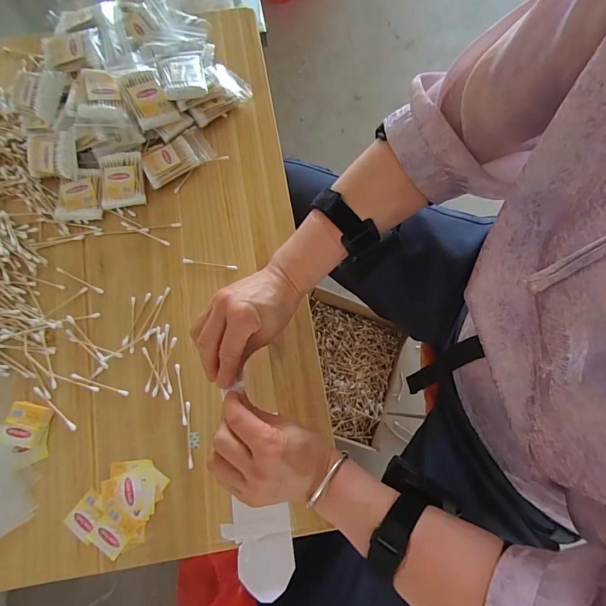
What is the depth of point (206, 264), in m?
0.47
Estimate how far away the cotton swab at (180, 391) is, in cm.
43.1
